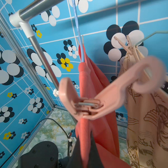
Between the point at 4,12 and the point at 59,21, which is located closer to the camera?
the point at 59,21

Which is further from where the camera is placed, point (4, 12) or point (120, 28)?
point (4, 12)

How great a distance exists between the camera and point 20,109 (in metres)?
0.683

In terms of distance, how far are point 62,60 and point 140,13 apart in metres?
0.397

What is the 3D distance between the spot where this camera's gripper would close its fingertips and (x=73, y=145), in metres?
0.230

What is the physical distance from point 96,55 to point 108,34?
99 millimetres

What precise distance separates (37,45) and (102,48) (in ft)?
0.868

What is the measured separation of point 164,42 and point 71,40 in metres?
0.352

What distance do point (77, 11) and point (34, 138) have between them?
784 mm

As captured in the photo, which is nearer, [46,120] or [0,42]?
[0,42]

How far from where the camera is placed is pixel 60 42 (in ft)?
1.551

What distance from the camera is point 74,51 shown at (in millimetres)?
472

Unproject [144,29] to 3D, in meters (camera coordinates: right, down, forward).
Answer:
(0.202, -0.170, 0.315)

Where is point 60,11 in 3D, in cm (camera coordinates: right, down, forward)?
(-10.0, -28.6, 38.5)

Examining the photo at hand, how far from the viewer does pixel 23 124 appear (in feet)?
2.345

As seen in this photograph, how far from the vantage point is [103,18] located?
1.122 ft

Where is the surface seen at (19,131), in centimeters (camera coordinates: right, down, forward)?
(-48.7, 33.2, 69.3)

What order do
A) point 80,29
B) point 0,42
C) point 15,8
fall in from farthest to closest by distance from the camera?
point 0,42 → point 15,8 → point 80,29

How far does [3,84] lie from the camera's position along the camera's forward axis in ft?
1.904

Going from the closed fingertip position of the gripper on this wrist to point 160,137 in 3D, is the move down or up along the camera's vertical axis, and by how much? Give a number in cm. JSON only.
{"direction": "down", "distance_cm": 5.5}

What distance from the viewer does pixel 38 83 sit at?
764 millimetres

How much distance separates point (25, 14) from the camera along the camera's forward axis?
213 millimetres

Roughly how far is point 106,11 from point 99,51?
0.458ft

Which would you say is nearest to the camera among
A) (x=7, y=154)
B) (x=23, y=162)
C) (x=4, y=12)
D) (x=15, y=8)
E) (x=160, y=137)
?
(x=23, y=162)

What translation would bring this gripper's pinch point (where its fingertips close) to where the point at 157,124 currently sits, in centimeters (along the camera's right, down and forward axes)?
(16.3, 3.4, 11.7)

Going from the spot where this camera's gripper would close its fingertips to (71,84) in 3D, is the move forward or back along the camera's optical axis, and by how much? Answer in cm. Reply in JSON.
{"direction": "back", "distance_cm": 2.9}

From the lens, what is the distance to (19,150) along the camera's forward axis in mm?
674
